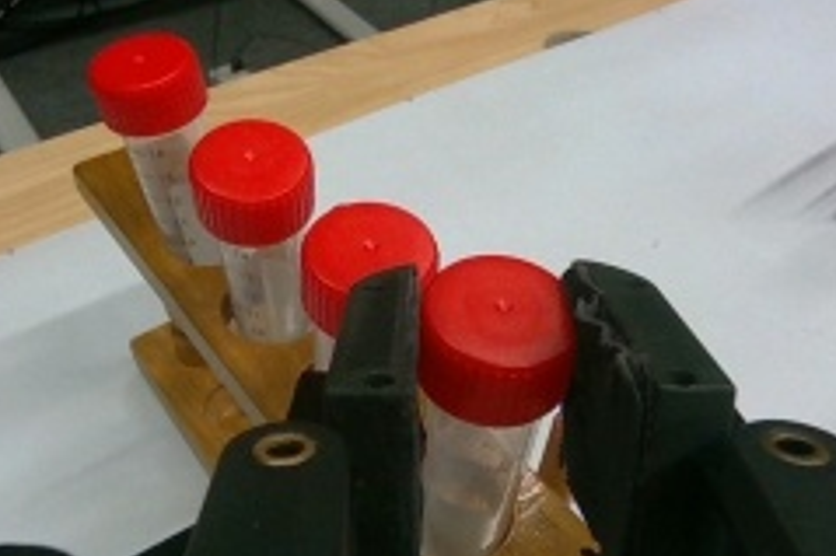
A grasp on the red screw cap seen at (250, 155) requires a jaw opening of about 1.9 cm.
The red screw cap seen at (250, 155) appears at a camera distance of 12.8 cm.
